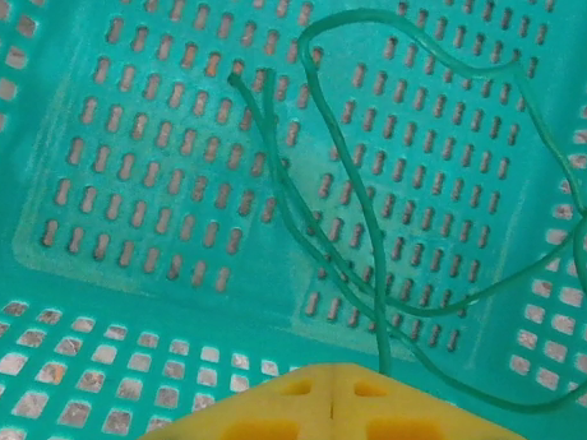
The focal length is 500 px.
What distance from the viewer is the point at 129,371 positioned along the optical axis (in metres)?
0.152

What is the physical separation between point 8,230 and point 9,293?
0.024 m

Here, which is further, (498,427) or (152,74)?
(152,74)

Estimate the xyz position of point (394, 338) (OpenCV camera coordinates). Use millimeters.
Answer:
(41, 48, 203)

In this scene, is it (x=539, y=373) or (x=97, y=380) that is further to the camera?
(x=539, y=373)

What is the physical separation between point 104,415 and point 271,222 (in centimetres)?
8.7

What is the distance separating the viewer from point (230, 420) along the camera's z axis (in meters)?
0.072

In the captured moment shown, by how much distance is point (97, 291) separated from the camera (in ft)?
0.599

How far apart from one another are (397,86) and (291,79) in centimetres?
4.4

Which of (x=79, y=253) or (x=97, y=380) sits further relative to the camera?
(x=79, y=253)

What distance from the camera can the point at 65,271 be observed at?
7.21 inches

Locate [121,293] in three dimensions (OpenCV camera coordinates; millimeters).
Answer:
(-62, 27, 186)

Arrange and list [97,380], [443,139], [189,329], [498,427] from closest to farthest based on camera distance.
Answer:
[498,427] < [97,380] < [189,329] < [443,139]

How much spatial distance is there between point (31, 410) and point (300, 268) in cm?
10.0

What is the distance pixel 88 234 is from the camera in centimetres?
18.4

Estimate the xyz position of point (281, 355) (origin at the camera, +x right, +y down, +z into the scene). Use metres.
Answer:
(-0.004, 0.049, 0.184)

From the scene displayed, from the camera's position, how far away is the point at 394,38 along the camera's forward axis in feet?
0.647

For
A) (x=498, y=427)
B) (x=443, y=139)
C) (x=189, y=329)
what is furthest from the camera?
(x=443, y=139)

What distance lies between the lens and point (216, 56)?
189 mm

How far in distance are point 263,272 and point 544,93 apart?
5.53 inches

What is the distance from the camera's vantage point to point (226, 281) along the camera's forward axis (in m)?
0.192

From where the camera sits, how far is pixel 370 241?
0.652 feet

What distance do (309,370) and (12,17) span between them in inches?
5.55
